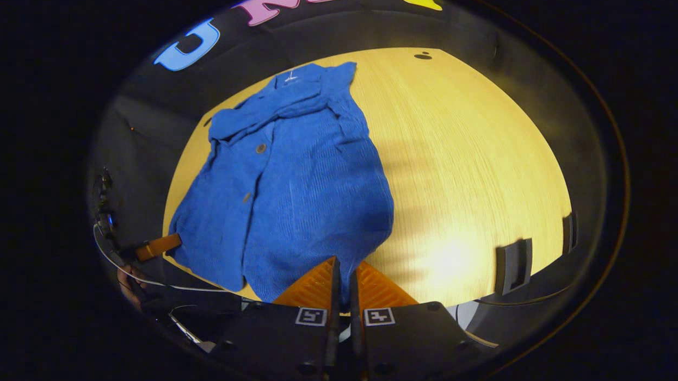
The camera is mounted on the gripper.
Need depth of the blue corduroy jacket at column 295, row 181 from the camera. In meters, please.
Estimated at 0.229 m.

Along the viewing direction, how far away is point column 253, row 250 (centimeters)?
Maybe 19.8 cm.

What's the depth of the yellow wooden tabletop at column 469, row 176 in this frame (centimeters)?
About 17.7 cm.

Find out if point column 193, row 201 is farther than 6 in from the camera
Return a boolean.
true

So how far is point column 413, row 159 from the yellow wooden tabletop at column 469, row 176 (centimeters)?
approx 8.2 cm

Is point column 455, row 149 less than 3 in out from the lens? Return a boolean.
false

